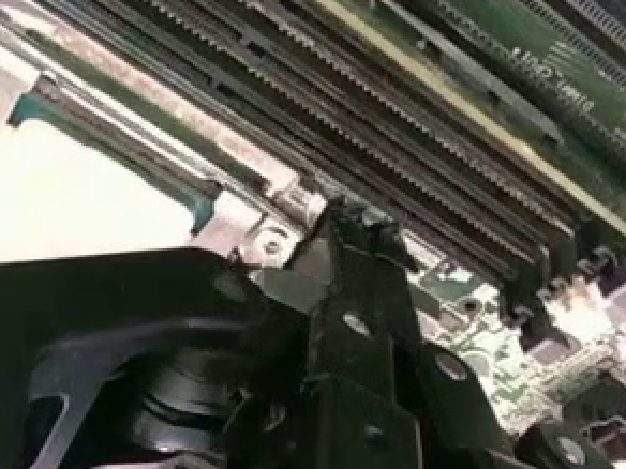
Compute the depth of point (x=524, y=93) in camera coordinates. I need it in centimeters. 15.1 cm
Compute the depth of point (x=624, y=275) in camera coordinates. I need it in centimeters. 15.2 cm
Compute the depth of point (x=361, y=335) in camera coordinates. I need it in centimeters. 11.8 cm
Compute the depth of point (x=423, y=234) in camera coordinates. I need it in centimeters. 17.1 cm
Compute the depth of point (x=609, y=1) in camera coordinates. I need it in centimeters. 13.2 cm
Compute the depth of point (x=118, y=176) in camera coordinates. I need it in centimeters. 16.5 cm
